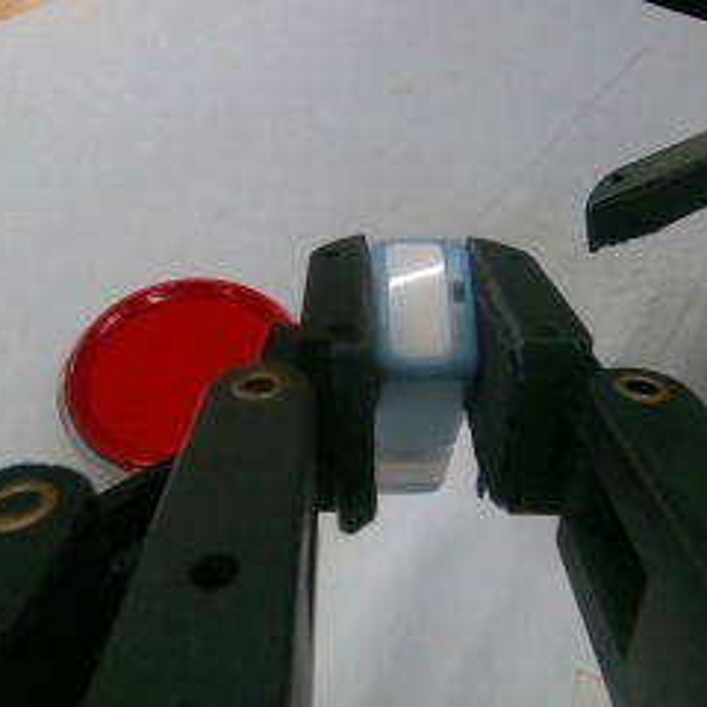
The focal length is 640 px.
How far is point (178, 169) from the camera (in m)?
0.29
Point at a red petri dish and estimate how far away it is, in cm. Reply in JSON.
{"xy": [181, 331], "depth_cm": 21.6}
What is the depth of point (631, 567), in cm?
7.4
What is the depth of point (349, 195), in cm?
28.2
